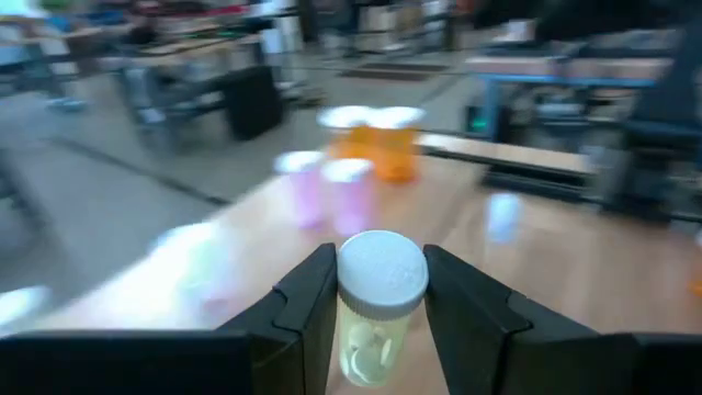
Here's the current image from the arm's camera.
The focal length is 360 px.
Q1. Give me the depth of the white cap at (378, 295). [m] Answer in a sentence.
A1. From the lens, the white cap at (378, 295) is about 0.09 m away.

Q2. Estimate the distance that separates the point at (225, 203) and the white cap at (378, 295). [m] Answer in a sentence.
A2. A string stretched from the point at (225, 203) to the white cap at (378, 295) would measure 2.47 m.

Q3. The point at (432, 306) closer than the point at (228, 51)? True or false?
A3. true

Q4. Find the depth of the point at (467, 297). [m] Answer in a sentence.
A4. The point at (467, 297) has a depth from the camera of 0.07 m.

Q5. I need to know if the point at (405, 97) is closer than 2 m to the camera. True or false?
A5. false

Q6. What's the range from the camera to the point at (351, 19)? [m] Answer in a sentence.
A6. Along the camera's viewing axis, the point at (351, 19) is 5.51 m out.

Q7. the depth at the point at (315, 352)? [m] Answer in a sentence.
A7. The estimated depth of the point at (315, 352) from the camera is 0.07 m.

